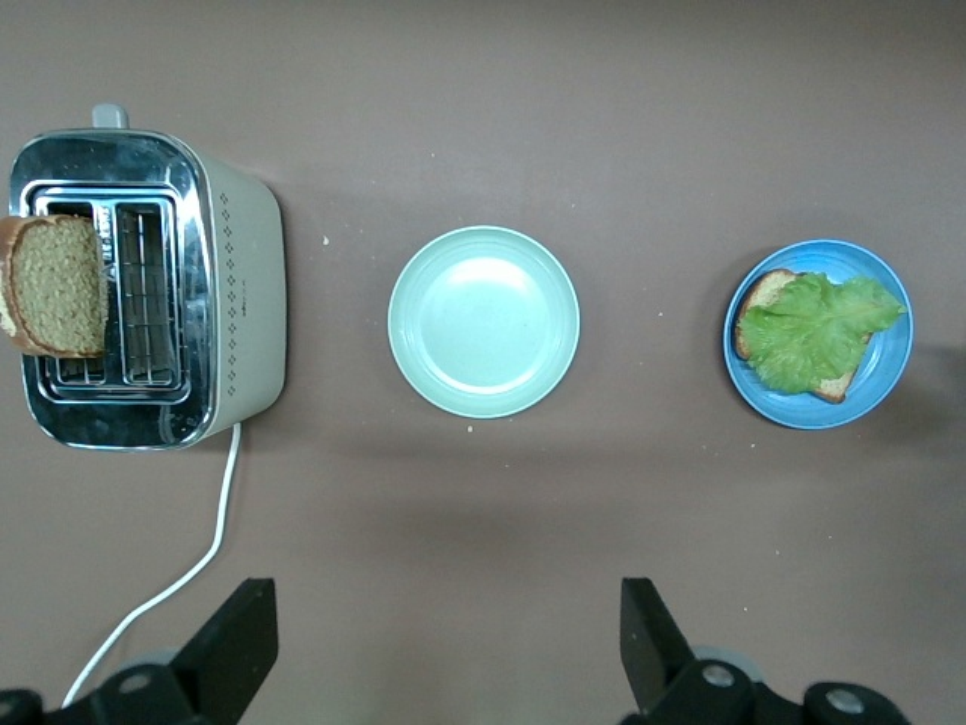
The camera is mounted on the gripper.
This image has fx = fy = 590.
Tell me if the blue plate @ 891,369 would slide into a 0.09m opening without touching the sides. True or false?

false

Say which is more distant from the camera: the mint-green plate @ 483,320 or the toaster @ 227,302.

mint-green plate

